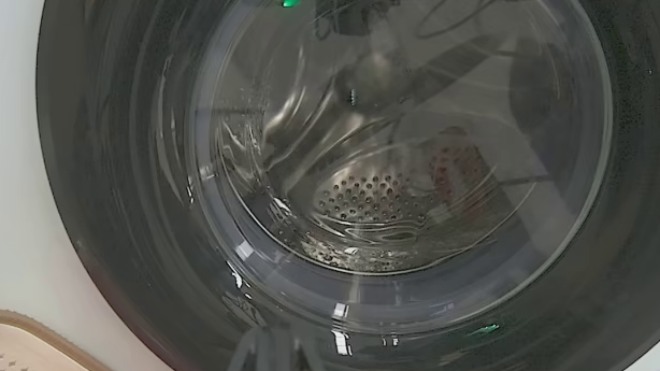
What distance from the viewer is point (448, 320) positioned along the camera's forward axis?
40.3cm

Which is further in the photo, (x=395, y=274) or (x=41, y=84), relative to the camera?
(x=395, y=274)

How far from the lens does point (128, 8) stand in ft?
0.999

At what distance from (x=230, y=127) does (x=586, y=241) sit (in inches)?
10.26

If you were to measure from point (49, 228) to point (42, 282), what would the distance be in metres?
0.053

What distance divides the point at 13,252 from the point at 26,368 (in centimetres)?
9.6

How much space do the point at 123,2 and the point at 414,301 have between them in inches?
11.77

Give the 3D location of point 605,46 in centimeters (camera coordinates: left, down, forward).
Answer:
(-16.8, -8.4, 34.4)

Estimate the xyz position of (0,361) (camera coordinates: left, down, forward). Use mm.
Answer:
(263, 140, 386)

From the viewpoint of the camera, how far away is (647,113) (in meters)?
0.337

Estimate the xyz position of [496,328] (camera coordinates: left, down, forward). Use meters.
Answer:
(-0.121, 0.105, 0.385)

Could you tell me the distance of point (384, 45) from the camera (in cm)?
37.0

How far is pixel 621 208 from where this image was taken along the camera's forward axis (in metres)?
0.356

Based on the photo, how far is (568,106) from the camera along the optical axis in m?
0.365

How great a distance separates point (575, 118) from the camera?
366 mm

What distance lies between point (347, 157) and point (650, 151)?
0.641 ft

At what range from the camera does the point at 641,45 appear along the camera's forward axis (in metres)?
0.326

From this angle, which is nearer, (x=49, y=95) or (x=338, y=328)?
(x=49, y=95)

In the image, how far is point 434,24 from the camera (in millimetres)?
359

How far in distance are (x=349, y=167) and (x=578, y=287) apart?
18.2 cm
